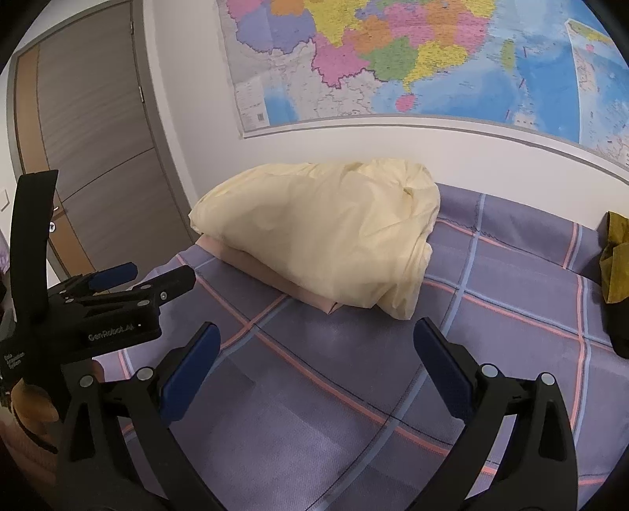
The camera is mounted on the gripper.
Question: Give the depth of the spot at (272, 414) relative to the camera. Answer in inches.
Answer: 6.1 inches

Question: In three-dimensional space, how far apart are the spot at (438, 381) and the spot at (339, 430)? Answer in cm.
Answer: 9.6 centimetres

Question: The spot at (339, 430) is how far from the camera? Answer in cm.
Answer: 13.9 centimetres

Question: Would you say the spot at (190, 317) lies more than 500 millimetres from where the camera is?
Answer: No

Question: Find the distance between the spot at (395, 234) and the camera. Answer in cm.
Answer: 21.6 centimetres

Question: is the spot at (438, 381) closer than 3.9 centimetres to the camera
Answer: No

